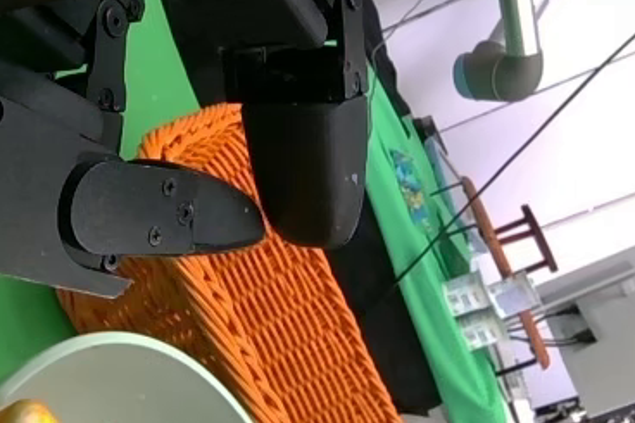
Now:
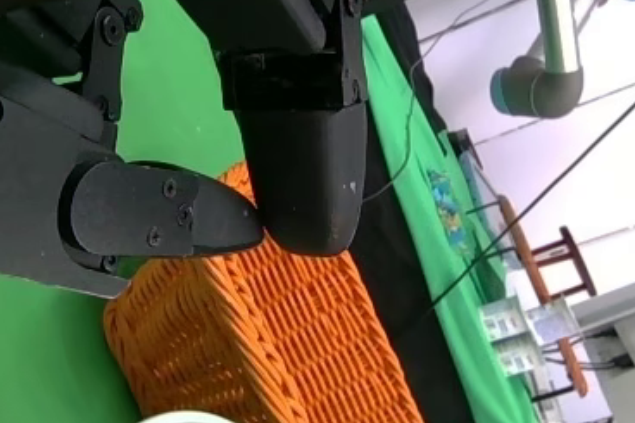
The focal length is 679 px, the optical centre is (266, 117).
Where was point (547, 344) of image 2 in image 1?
[509, 316]
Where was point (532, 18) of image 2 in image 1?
[493, 4]
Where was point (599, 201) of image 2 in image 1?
[560, 179]
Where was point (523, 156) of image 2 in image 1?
[485, 139]
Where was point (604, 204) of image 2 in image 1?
[566, 187]
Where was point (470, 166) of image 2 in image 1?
[435, 151]
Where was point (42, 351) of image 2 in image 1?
out of view
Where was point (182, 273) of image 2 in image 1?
hidden
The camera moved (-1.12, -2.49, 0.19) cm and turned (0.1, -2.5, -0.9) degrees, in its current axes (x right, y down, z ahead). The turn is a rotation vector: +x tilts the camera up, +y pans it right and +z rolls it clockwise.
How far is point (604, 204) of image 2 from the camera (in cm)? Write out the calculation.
Same point in image 1: (566, 187)
Lens distortion: small
With the camera's turn undone = (566, 187) rotated by (-0.1, 2.5, 0.9) degrees = (601, 195)
Disparity in y = 195 - 204 = -9 px, too small to triangulate
Estimated depth ≈ 181.9 cm
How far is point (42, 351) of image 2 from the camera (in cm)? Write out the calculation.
Same point in image 1: out of view, so can't triangulate
Estimated depth ≈ 29.2 cm
